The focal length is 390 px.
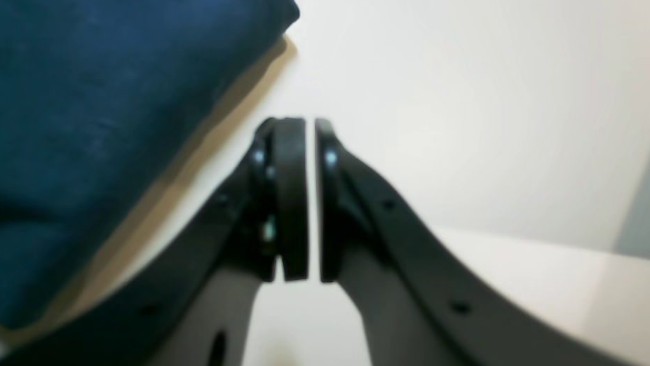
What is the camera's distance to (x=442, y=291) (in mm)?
62

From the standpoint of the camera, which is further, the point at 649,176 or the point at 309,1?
the point at 649,176

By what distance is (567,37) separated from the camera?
31.3 centimetres

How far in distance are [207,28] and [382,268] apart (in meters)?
0.133

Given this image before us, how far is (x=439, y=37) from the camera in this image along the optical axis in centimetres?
26.3

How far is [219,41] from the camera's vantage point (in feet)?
0.534

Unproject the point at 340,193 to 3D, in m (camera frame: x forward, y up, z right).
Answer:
(0.091, -0.002, 0.004)

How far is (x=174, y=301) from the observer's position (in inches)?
2.30

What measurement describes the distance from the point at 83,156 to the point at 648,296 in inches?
16.10

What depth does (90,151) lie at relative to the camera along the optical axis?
5.49 inches

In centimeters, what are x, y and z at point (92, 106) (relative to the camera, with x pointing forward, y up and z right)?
(14.1, 2.9, -8.8)

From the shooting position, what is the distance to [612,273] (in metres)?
0.307

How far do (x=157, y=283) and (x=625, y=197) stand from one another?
14.80 inches

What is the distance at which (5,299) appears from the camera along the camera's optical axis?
0.130m

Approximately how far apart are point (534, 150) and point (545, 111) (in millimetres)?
33

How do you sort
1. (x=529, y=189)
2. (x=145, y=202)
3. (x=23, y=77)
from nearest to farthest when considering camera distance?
1. (x=23, y=77)
2. (x=145, y=202)
3. (x=529, y=189)

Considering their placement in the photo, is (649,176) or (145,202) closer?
(145,202)

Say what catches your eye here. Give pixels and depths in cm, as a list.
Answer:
- T-shirt (34, 97): 13.6 cm
